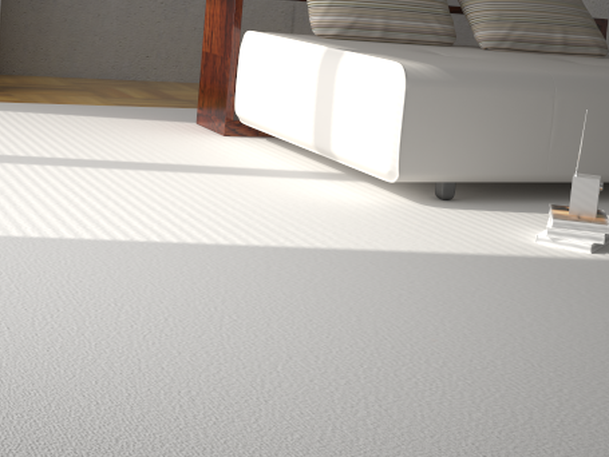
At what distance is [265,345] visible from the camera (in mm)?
2630

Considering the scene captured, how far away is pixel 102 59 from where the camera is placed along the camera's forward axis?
780 cm

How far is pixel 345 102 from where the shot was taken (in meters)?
4.59

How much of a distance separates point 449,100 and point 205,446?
2.49 metres

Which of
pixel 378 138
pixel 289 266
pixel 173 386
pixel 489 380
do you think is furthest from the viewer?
pixel 378 138

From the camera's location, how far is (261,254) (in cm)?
344

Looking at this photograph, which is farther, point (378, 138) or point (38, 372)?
point (378, 138)

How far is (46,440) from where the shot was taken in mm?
2051

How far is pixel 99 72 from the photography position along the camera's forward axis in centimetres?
781

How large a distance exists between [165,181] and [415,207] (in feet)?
3.06

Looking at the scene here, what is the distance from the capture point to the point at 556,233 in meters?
3.84

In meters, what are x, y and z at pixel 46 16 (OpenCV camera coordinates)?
(-1.65, -1.36, 7.59)

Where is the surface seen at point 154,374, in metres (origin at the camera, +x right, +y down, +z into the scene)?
(-0.29, 0.28, 2.40)

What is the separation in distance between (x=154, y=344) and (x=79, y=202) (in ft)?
4.78

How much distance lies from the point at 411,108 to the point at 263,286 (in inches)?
54.4

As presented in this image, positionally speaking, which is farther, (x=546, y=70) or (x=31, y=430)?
(x=546, y=70)

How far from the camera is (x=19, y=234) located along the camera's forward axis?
3440 millimetres

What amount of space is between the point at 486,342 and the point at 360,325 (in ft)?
0.97

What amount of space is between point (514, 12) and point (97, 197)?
266 cm

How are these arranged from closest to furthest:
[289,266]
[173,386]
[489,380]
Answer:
[173,386] → [489,380] → [289,266]

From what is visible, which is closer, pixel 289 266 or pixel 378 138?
pixel 289 266

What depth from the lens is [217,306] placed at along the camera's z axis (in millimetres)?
2889

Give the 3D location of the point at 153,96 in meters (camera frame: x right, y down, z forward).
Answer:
(-0.90, -0.79, 7.07)
